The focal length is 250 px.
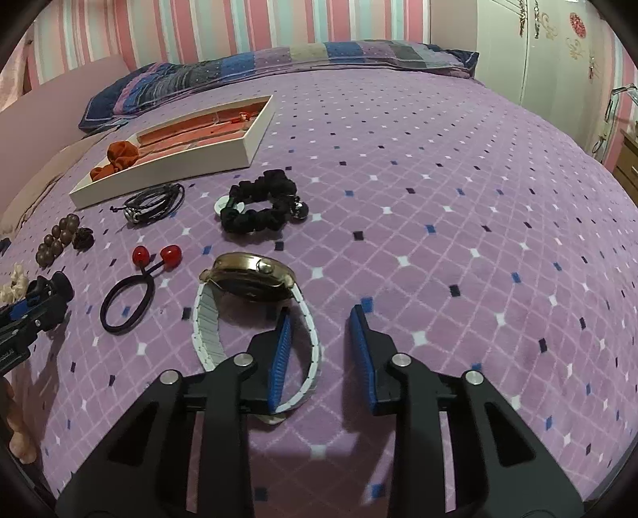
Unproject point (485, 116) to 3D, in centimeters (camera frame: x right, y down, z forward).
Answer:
(36.8, -30.3, 38.9)

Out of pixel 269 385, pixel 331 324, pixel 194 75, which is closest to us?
pixel 269 385

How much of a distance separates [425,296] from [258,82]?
937mm

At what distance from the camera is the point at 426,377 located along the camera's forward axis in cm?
6.6

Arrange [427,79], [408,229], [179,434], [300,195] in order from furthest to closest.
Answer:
[427,79] → [300,195] → [408,229] → [179,434]

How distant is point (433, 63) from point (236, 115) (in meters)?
1.105

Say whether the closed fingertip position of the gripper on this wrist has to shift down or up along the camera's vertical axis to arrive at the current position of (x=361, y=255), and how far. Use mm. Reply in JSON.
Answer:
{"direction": "up", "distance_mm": 36}

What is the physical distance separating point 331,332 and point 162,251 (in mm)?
130

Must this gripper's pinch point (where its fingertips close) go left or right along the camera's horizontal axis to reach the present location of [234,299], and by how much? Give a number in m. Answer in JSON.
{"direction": "left", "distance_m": 0.050}

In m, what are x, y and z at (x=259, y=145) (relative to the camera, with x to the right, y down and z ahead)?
(-0.075, -0.139, 0.291)

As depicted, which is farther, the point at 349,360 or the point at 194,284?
the point at 194,284

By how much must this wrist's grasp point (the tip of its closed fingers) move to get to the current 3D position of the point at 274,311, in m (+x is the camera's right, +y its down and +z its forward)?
(-0.025, -0.005, 0.001)

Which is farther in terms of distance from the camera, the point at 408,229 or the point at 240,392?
the point at 408,229

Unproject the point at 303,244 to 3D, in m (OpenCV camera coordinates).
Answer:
(-0.010, -0.006, 0.162)

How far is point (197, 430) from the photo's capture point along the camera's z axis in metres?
0.084

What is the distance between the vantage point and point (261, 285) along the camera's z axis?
0.360ft

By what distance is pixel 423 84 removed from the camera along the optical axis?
1.969ft

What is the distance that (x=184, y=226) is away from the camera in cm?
18.6

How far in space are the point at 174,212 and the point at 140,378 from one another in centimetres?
15.2

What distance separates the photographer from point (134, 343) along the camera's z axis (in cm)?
11.5

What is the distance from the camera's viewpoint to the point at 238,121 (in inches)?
14.83

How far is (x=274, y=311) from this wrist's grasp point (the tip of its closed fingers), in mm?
26

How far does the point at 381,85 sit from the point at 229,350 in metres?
0.703

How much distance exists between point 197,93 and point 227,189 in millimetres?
1045

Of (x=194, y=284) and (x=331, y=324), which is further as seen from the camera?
(x=194, y=284)

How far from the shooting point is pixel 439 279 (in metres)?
0.134

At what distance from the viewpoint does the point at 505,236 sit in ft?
0.501
